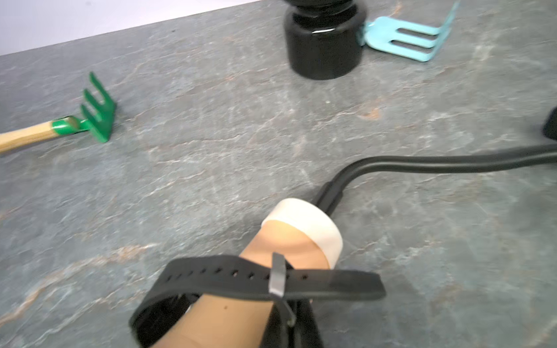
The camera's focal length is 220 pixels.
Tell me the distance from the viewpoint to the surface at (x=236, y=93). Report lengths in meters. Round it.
0.27
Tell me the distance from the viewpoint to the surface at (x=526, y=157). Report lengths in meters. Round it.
0.16
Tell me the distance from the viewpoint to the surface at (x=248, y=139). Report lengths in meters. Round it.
0.23
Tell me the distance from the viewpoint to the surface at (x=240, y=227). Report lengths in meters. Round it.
0.18
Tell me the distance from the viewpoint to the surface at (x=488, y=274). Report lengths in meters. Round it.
0.13
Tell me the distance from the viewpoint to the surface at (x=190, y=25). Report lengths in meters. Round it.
0.41
